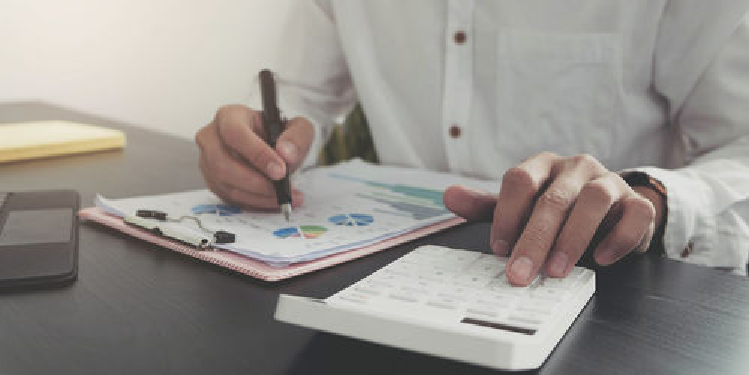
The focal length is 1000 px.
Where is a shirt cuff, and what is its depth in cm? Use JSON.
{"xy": [691, 221], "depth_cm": 66.8}
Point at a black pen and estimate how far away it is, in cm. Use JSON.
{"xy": [273, 135], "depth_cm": 74.6}
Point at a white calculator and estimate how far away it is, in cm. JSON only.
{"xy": [450, 308], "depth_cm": 49.1}
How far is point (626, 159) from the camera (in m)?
0.934
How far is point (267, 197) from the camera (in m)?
0.698
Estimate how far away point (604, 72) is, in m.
0.906
